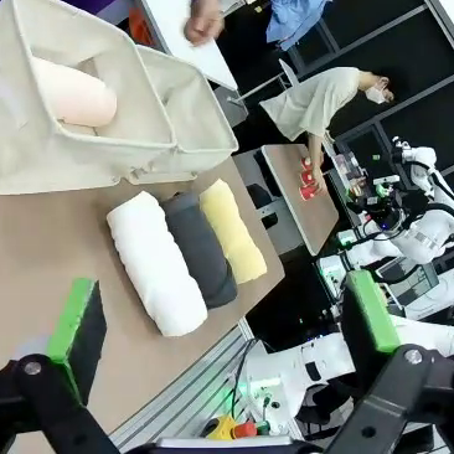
Seen from the camera, does the white towel at pixel (150, 254) have to move closer or farther to get over to the yellow towel at pixel (216, 200)?
Farther.
The gripper's maximum opening is 100 mm. Is the white towel at pixel (150, 254) narrow enough to go between the fingers?
Yes.
Given the location of the dark grey towel at pixel (195, 236), what camera-frame translation (left/right, up/down, forward/back) would bring the white towel at pixel (150, 254) to it?
Right: 56 mm / up: 5 mm / forward: 134 mm.
